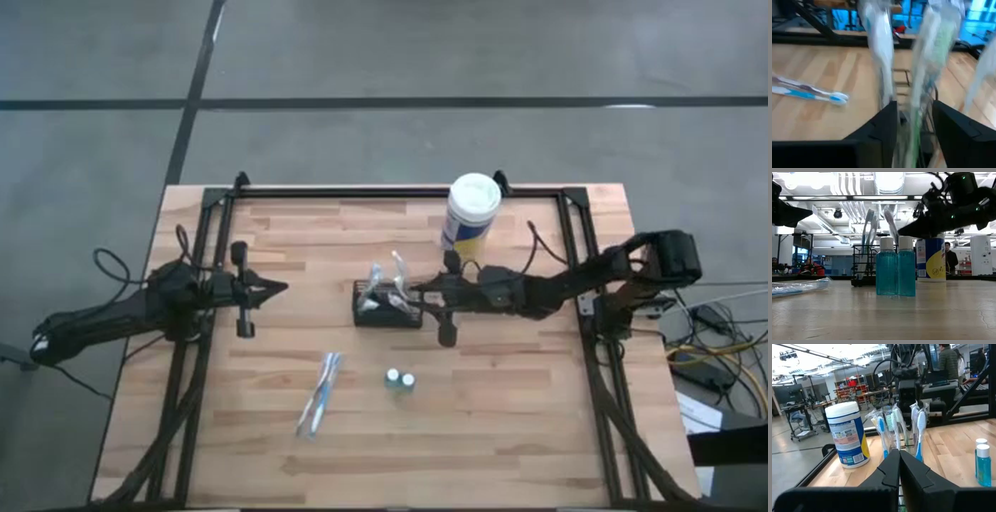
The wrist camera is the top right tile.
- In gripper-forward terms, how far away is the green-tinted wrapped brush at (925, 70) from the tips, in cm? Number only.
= 1.0
